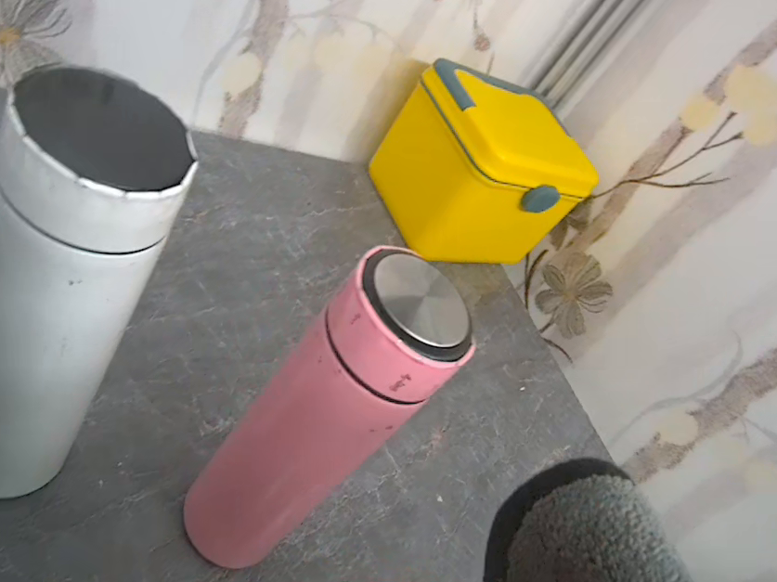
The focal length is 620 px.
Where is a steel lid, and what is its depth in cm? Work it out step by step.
Location: (416, 299)
Endpoints: (373, 258), (466, 351)
Apparent size = √((466 - 373)² + (351 - 258)²) = 132 px
True size ≈ 5.5 cm
Distance = focal length · true size / apparent size = 620 · 5.5 / 132 = 25.8 cm
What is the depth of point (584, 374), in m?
0.814
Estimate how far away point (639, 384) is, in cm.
76.0
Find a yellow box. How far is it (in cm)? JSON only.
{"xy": [478, 168], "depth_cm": 63.1}
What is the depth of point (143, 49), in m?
0.570
